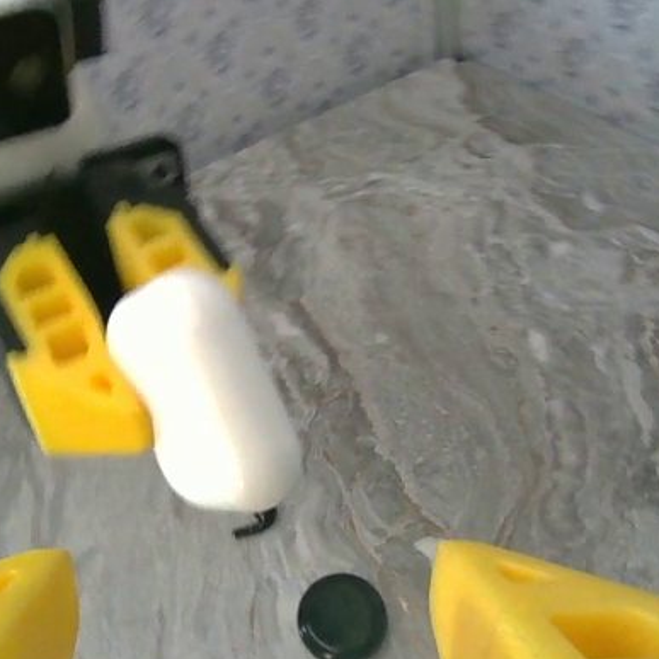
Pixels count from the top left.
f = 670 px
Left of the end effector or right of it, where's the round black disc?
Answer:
right
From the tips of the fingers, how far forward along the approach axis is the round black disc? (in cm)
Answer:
18.3 centimeters
